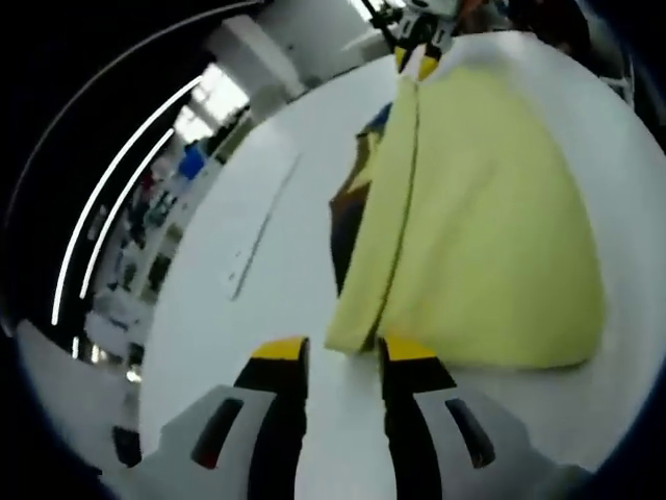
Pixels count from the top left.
Operator: How far does point [460, 258] lie from the point of view of this shot (inches)?
Robot: 4.7 inches
Operator: How far does point [176, 317] lie from the point of view of this shot (inches)?
Robot: 14.3 inches
Operator: How far does point [419, 416] lie from the point of view of this shot (inches)?
Robot: 2.0 inches
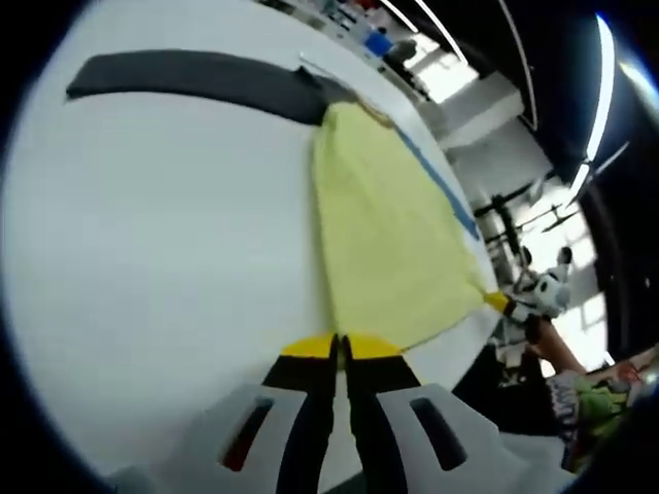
Operator: How far does point [399, 291] lie from the point of view of this shot (inches)?
Robot: 7.7 inches
Operator: How far does point [504, 280] lie from the point of view of this shot (inches)?
Robot: 70.0 inches
Operator: How far does point [193, 203] lie from the point of view of this shot (inches)?
Robot: 4.1 inches
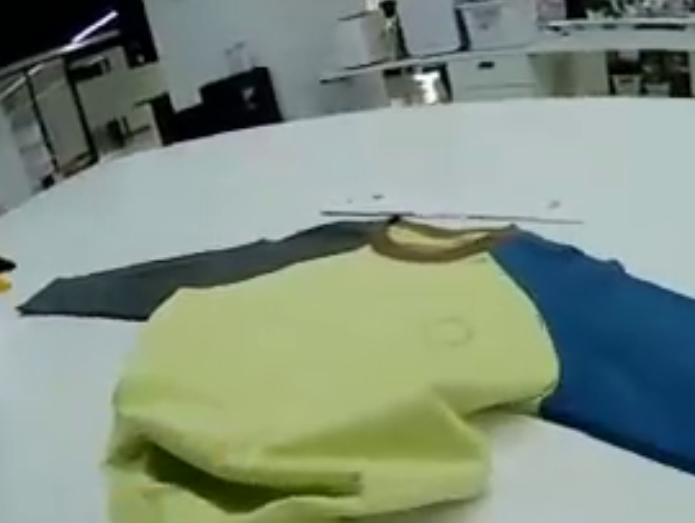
Operator: How far does point [52, 127] lie from the point of view of this shot (inches)?
Robot: 208.4 inches
Operator: How far does point [495, 222] lie from the point of view of this shot (inches)?
Robot: 18.5 inches
Operator: How far does point [338, 119] lie from the point of view of this shot (inches)?
Robot: 46.9 inches
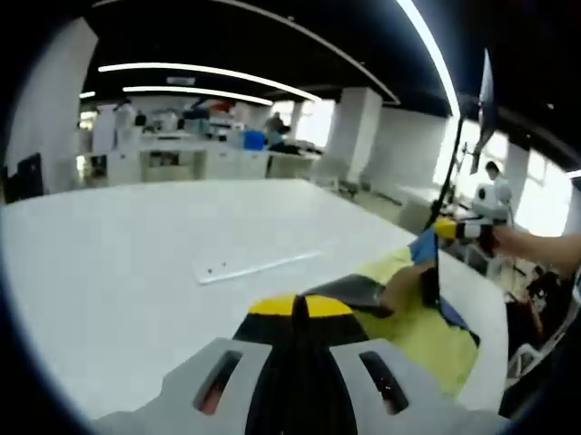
Operator: How far does point [418, 202] lie from the point of view of this shot (inches)?
Robot: 71.0 inches
Operator: How far does point [298, 227] lie from the point of view of this shot (inches)?
Robot: 21.3 inches
Operator: How far does point [332, 243] lie from the point of view of this shot (inches)?
Robot: 19.4 inches
